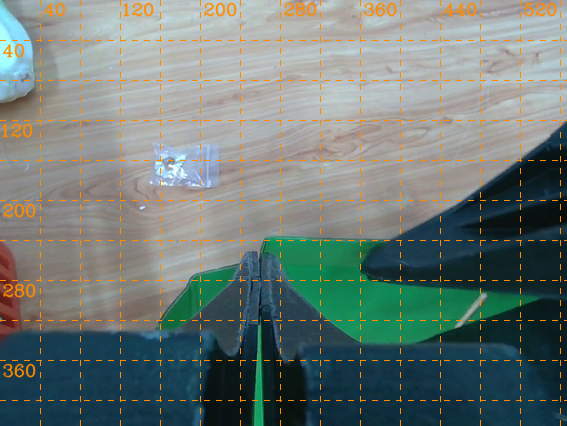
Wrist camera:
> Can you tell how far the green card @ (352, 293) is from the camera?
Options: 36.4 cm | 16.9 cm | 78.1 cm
16.9 cm
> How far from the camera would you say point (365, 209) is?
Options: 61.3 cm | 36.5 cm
36.5 cm
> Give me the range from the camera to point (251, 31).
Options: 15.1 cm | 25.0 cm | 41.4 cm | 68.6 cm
41.4 cm
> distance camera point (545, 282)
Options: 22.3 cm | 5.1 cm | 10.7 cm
10.7 cm
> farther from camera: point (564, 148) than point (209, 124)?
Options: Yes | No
No
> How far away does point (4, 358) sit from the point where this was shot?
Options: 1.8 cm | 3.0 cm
3.0 cm
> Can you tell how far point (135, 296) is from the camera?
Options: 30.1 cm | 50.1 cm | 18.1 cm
30.1 cm
